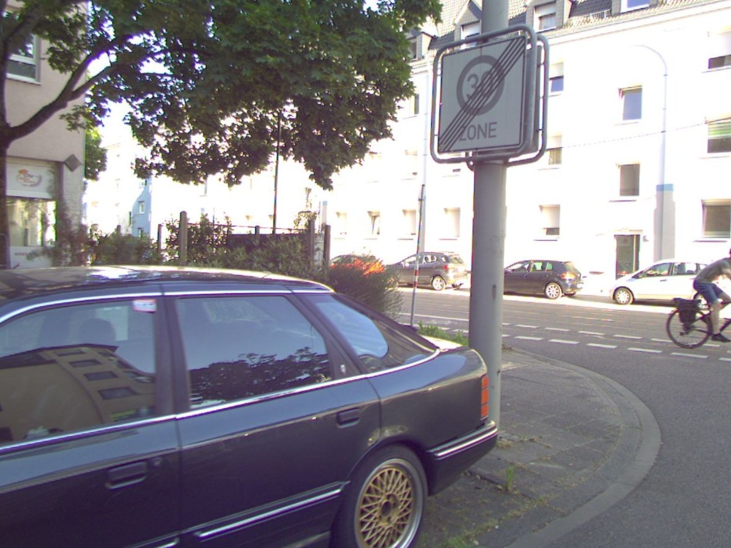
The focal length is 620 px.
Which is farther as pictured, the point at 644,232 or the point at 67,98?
the point at 644,232

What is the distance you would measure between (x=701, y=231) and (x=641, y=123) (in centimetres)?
473

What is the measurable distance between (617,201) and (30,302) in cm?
2649

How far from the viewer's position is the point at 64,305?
220cm

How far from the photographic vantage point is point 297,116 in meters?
8.15

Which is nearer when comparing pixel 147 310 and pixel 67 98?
pixel 147 310

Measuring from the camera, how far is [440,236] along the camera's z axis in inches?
1229

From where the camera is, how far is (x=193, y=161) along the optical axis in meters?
10.4

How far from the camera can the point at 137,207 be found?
65.3 metres

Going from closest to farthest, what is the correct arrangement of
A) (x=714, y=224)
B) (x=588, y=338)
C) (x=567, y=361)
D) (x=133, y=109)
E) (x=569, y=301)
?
(x=567, y=361)
(x=133, y=109)
(x=588, y=338)
(x=569, y=301)
(x=714, y=224)

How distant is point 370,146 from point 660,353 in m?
5.44

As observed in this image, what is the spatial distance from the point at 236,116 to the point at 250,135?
44cm

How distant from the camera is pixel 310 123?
787 cm

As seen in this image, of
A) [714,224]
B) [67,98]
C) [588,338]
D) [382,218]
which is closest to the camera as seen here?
[67,98]

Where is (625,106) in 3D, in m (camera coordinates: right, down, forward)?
(10.75, -6.69, 25.98)

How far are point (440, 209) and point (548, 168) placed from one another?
5.82 m

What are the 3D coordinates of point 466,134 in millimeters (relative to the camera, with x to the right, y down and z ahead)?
(826, -1104, 5082)

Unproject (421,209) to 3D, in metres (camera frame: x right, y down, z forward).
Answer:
(1.01, -1.13, 11.34)

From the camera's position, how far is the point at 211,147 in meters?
11.5

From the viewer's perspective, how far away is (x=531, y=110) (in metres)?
5.01

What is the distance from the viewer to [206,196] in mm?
45424

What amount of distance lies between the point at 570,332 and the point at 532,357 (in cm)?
311
